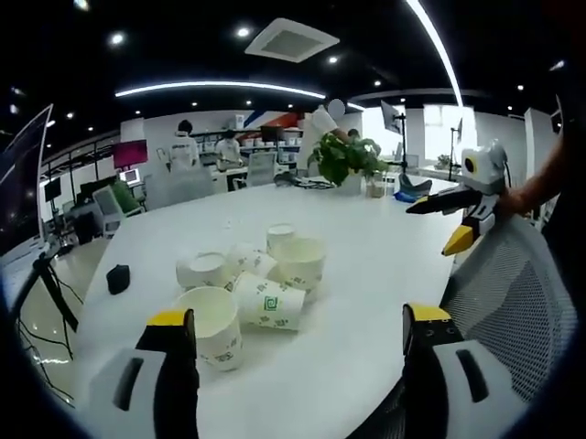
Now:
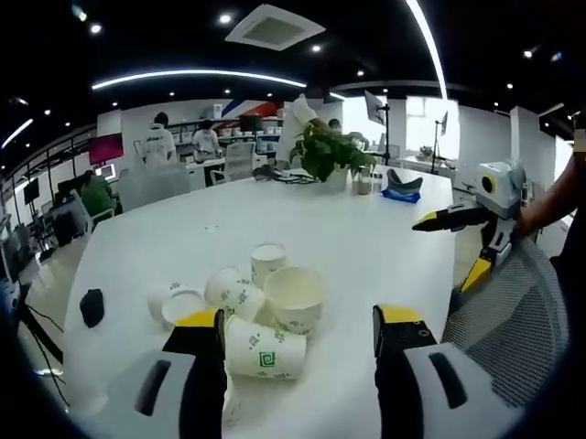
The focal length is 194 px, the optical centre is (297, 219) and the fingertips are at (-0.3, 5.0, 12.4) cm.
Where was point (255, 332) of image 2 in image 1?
[264, 282]
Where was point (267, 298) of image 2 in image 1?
[278, 263]
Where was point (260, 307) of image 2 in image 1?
[271, 269]
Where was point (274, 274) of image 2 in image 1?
[284, 242]
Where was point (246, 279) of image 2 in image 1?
[262, 250]
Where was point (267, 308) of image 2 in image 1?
[277, 270]
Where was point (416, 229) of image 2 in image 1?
[410, 212]
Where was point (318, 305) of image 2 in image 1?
[318, 261]
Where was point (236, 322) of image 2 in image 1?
[247, 277]
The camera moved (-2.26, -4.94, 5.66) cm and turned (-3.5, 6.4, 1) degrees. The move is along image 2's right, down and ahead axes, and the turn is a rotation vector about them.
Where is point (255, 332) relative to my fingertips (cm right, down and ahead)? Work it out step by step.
In image 1: (264, 282)
Lens distortion: too large to triangulate
Depth by eye ≈ 16.9 cm
Right of the camera ≈ -4.2 cm
Down from the camera ≈ 11.5 cm
Offset = (right, down, depth) - fingertips = (-4.2, 11.5, 16.9) - (-0.3, 5.0, 12.4) = (-3.9, 6.5, 4.5) cm
Between the fingers? no
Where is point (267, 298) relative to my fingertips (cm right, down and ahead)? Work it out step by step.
In image 1: (278, 263)
Lens distortion: too large to triangulate
Depth by eye ≈ 19.8 cm
Right of the camera ≈ -3.2 cm
Down from the camera ≈ 8.7 cm
Offset = (right, down, depth) - fingertips = (-3.2, 8.7, 19.8) - (-0.3, 5.0, 12.4) = (-2.9, 3.7, 7.4) cm
Between the fingers? no
